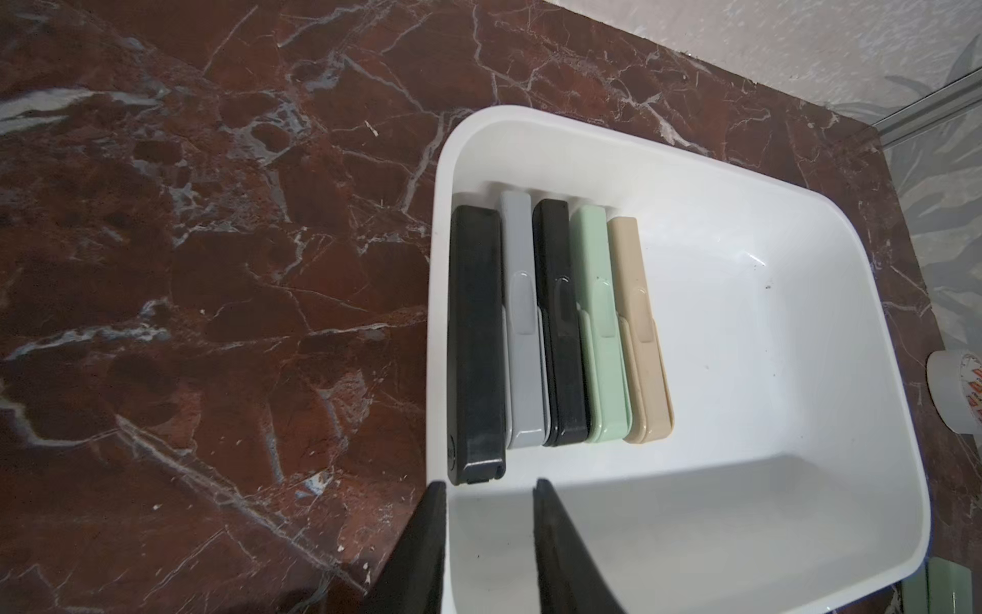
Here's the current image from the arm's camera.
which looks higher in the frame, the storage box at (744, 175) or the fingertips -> the storage box at (744, 175)
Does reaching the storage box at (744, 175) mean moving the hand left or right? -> right
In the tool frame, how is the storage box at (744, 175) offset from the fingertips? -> 0.176 metres to the right, 0.056 metres up, 0.185 metres forward
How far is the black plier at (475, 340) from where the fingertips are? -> 0.094 metres
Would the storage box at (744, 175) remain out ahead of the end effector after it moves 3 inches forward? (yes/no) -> yes
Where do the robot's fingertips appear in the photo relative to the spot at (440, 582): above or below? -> above
